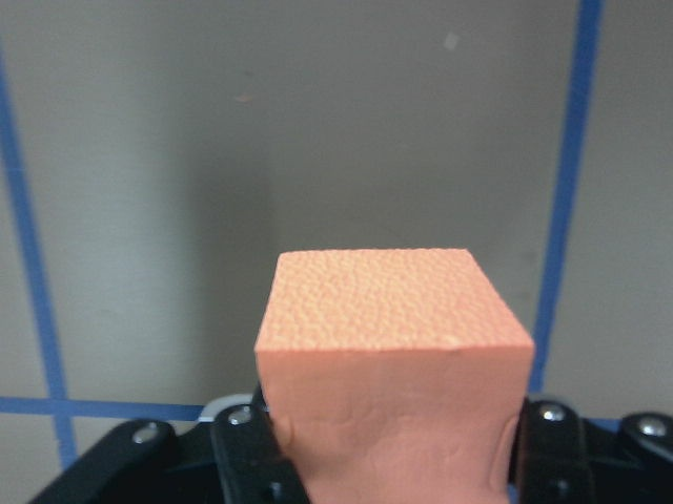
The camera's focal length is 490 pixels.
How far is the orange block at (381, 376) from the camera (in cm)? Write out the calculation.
True size ~ 5.8 cm
Edges: (260, 376), (527, 376)
Apparent size = 527 - 260 = 267 px
Depth = focal length * true size / apparent size = 490 * 5.8 / 267 = 10.6 cm
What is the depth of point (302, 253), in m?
0.146
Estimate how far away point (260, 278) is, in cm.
24.7
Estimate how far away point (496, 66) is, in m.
0.216
